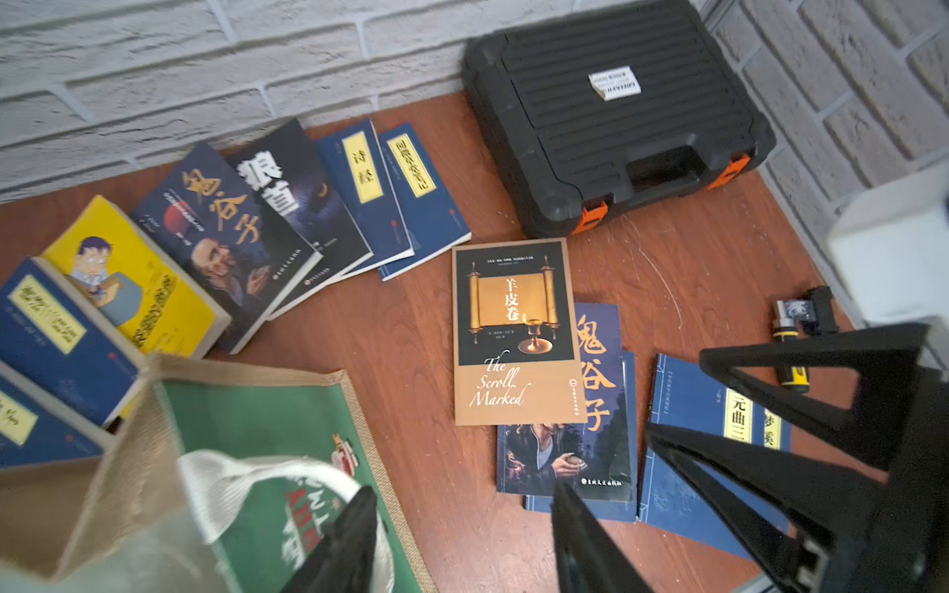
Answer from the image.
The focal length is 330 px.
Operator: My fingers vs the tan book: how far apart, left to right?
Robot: 5.7 cm right
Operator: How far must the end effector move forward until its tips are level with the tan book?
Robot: 28.0 cm
